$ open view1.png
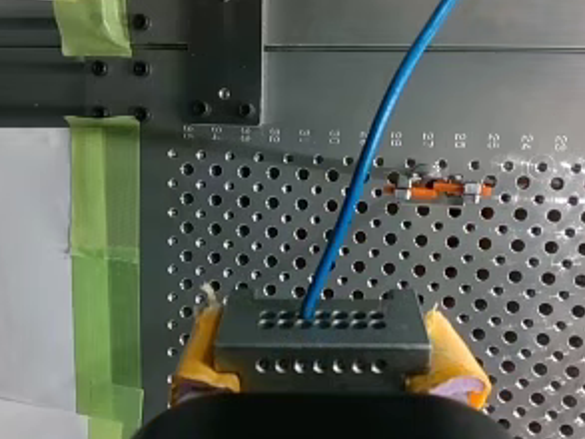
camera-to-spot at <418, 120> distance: 38.3cm
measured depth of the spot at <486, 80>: 37.3cm
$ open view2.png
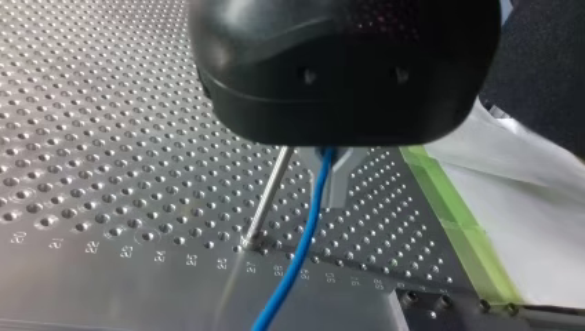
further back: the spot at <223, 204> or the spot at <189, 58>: the spot at <189, 58>
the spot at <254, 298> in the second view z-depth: 26.8cm
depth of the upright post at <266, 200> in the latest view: 28.0cm
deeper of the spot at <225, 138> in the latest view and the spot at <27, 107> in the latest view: the spot at <225, 138> in the latest view
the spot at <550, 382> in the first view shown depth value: 38.3cm
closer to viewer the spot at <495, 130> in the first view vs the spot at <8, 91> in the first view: the spot at <495, 130> in the first view
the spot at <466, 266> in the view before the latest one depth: 38.5cm
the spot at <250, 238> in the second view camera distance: 29.7cm
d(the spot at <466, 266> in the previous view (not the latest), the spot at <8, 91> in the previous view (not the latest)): 34.1cm
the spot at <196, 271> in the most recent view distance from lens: 27.0cm
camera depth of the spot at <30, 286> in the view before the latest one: 44.4cm
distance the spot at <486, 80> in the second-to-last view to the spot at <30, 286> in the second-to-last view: 34.5cm
